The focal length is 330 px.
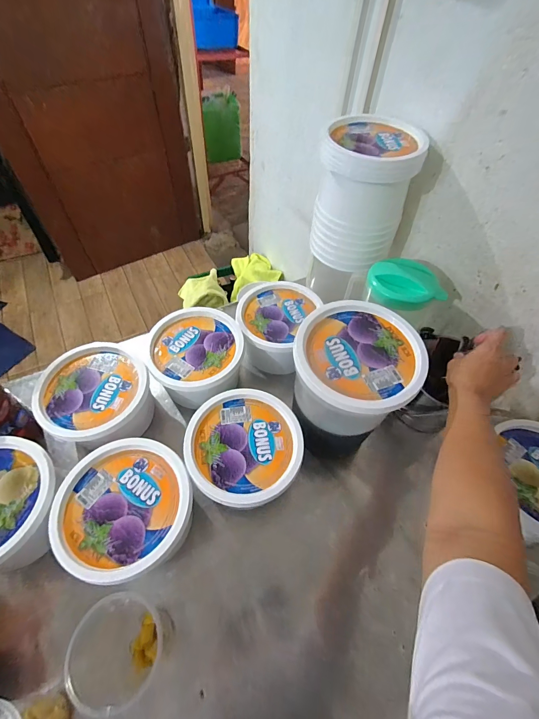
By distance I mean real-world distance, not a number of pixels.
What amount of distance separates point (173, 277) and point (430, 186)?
1997 millimetres

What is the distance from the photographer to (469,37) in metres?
0.46

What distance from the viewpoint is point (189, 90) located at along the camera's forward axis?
5.803 ft

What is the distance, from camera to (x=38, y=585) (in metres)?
0.49

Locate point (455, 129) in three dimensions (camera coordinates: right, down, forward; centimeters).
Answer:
(29.9, -37.0, 52.8)

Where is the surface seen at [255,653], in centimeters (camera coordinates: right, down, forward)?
(-1.8, 39.3, 44.0)

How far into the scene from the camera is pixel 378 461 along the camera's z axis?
2.312 ft

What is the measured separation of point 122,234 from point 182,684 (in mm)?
2225

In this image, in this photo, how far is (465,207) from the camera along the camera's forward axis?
564mm

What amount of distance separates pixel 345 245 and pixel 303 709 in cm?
71.7

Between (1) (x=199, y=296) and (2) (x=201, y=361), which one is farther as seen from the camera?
(1) (x=199, y=296)

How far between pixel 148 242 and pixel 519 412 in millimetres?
2234

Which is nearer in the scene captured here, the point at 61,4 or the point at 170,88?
the point at 61,4

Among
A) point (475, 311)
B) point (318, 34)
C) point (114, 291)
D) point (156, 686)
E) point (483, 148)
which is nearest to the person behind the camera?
point (156, 686)

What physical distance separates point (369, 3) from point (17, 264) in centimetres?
241.9

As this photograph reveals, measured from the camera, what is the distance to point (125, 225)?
6.747ft

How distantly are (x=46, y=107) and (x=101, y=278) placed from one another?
0.94m

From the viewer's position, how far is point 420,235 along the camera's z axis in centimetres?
66.8

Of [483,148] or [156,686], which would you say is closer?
[156,686]

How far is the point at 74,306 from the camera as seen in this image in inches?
78.53

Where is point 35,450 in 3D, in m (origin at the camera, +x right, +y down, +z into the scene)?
(-0.341, 0.133, 0.480)

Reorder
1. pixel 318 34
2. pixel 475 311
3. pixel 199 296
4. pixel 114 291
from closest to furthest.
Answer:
pixel 475 311 → pixel 318 34 → pixel 199 296 → pixel 114 291

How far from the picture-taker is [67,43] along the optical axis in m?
1.36
